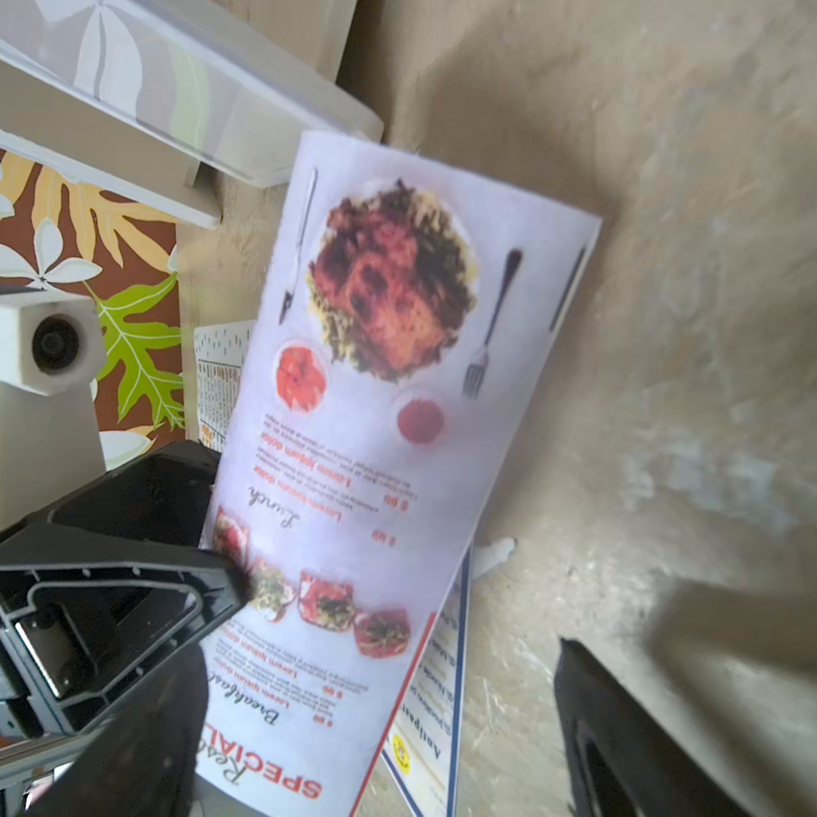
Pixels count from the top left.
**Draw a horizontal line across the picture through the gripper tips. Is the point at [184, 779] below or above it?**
below

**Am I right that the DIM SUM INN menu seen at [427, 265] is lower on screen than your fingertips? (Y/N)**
N

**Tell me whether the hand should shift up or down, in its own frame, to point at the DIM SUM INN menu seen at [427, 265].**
up

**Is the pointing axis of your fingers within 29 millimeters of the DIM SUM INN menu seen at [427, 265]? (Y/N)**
N

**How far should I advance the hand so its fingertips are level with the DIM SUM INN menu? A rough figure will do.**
46 millimeters

